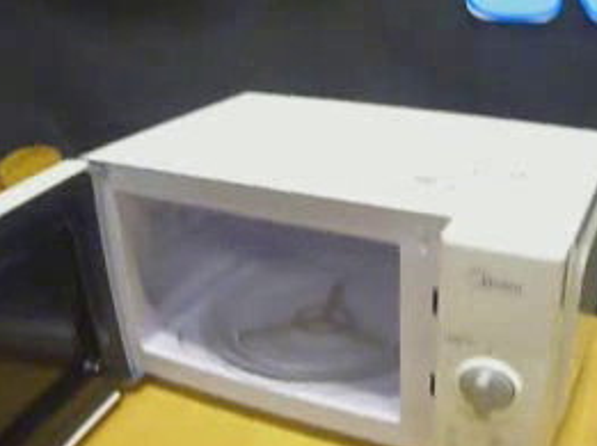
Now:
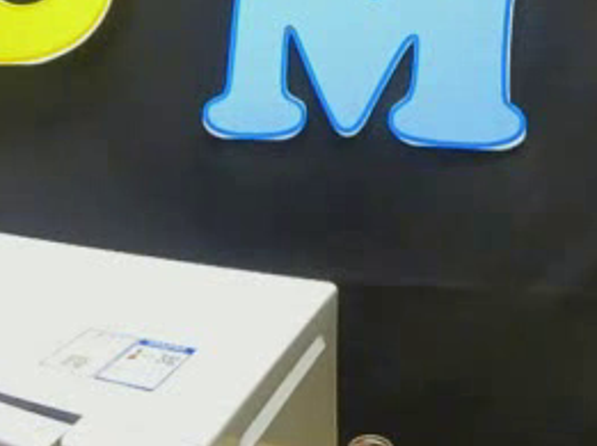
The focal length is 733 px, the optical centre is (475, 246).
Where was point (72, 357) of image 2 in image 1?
[419, 177]
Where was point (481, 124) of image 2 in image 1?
out of view
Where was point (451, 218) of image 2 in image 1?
out of view
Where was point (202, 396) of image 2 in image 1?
[546, 210]
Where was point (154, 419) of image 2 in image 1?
[514, 223]
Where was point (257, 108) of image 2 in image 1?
out of view
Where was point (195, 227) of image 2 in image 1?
[458, 103]
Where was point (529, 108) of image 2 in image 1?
out of view
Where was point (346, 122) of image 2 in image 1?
out of view
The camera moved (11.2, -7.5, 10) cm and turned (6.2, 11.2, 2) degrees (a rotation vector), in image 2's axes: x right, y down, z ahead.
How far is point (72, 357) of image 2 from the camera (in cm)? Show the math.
Match in image 1: (419, 177)
Lens distortion: too large to triangulate
Estimated depth ≈ 42.4 cm
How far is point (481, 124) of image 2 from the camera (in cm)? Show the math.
Match in image 1: out of view, so can't triangulate
Estimated depth ≈ 73.7 cm
